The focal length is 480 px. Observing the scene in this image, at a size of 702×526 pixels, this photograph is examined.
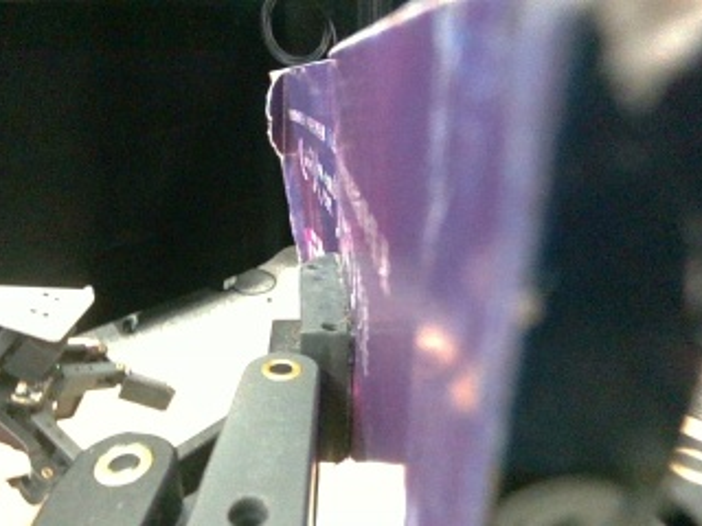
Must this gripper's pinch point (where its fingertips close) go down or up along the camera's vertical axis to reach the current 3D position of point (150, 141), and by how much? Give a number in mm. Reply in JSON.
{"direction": "up", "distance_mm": 345}

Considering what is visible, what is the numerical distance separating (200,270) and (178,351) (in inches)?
11.27

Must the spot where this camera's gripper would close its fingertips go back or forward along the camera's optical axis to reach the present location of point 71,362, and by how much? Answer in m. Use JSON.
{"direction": "forward", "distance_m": 0.216}

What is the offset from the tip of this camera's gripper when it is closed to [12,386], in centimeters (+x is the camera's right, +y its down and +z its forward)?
(-21.0, 7.0, 16.5)

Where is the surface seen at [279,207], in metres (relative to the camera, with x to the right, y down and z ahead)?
(-0.257, -0.200, 1.691)

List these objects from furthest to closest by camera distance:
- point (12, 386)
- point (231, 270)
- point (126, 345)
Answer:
point (231, 270) > point (126, 345) > point (12, 386)

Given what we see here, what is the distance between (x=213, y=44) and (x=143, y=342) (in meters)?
0.92

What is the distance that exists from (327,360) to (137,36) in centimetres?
133.6

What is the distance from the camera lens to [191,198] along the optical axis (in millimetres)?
1441

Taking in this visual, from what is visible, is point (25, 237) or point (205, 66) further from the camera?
point (205, 66)

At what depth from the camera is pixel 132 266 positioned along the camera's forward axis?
1388 mm

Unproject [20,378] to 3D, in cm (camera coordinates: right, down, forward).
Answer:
(-20.4, 7.1, 27.8)

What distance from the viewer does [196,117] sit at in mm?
1353

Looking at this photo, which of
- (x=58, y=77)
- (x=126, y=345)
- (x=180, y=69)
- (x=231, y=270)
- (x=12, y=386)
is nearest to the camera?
(x=12, y=386)

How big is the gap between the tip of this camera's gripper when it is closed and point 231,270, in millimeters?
1604

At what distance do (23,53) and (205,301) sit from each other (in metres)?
0.94

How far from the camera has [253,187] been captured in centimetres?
158.3

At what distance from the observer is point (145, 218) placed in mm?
1357

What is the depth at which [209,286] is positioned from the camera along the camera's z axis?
1.78 m

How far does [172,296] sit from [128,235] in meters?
0.28

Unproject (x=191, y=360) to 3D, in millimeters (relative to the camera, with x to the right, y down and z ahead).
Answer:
(-474, 290, 1384)

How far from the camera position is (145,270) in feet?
4.67

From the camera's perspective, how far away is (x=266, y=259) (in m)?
1.76

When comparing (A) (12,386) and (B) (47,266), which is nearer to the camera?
(A) (12,386)

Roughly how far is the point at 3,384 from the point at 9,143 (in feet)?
3.37

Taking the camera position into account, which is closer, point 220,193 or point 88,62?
point 88,62

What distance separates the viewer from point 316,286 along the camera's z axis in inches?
4.10
